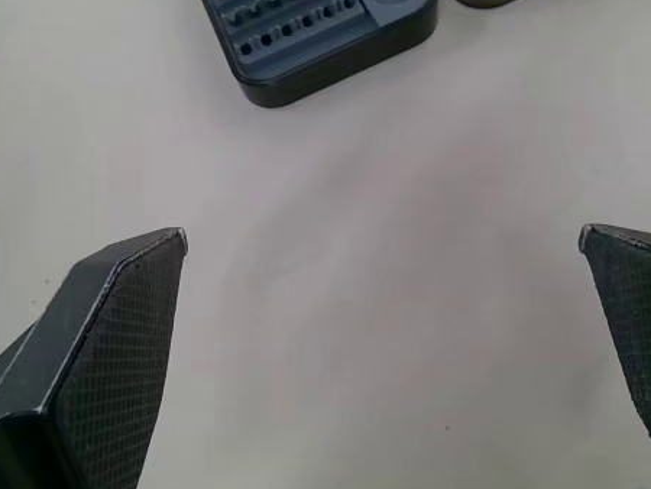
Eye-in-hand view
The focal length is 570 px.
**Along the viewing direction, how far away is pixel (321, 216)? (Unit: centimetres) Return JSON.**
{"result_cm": 17.2}

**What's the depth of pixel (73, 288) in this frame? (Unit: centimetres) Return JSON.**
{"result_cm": 7.1}

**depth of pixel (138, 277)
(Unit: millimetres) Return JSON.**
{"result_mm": 78}

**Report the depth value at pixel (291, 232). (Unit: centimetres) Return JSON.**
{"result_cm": 17.1}

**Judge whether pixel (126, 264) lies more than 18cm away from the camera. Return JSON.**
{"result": false}

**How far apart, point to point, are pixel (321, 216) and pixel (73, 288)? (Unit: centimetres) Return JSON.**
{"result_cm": 10.7}

